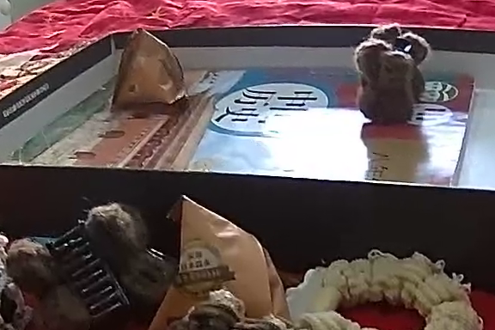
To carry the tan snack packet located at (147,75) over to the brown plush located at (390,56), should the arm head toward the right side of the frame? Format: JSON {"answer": "yes"}
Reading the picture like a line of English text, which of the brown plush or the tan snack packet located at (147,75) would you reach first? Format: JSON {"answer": "the tan snack packet"}
